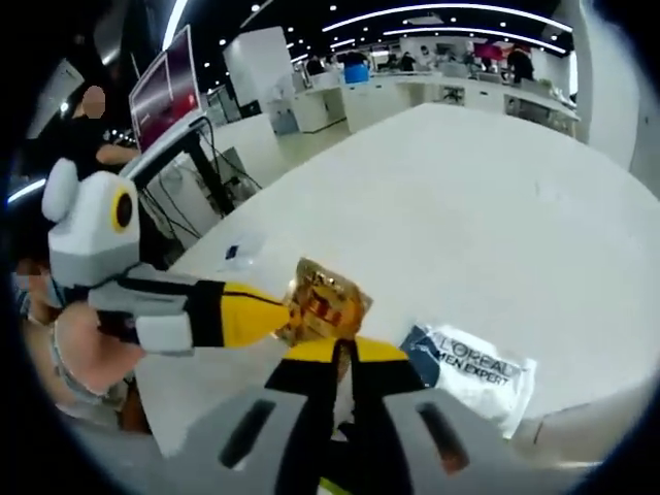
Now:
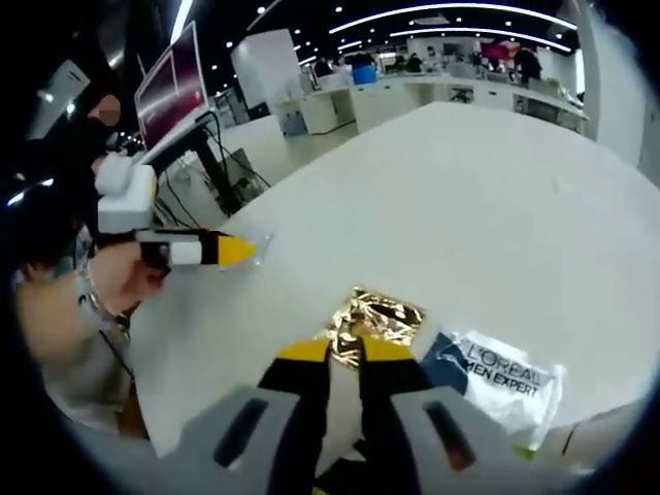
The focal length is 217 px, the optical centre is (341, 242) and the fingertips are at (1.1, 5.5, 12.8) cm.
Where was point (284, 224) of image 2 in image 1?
[275, 226]
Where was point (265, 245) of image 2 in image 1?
[258, 247]
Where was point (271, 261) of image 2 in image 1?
[265, 261]
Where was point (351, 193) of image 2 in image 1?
[337, 198]
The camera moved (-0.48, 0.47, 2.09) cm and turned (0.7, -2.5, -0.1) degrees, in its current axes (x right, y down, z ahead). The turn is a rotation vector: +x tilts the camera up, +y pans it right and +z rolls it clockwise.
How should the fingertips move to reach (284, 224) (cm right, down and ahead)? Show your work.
Match in image 1: (275, 226)
Lens distortion: small
Without the rotation = (275, 226) rotated by (-0.7, 2.5, 0.1) degrees = (285, 229)
Parallax in y = 229 − 224 = 5 px, too small to triangulate
Depth ≈ 28.2 cm
Right of the camera ≈ -7.6 cm
Down from the camera ≈ -2.4 cm
Offset = (right, down, depth) − fingertips = (-7.6, -2.4, 28.2) − (1.1, 5.5, 12.8) = (-8.7, -7.9, 15.4) cm
Between the fingers? no
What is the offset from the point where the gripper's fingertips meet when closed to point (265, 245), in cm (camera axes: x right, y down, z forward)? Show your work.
Match in image 1: (258, 247)
Lens distortion: small
Without the rotation = (258, 247) rotated by (-0.7, 2.5, 0.1) degrees = (269, 249)
Parallax in x = 269 − 265 = 4 px, too small to triangulate
Depth ≈ 25.9 cm
Right of the camera ≈ -9.4 cm
Down from the camera ≈ 0.4 cm
Offset = (right, down, depth) − fingertips = (-9.4, 0.4, 25.9) − (1.1, 5.5, 12.8) = (-10.5, -5.1, 13.1) cm
Between the fingers? no
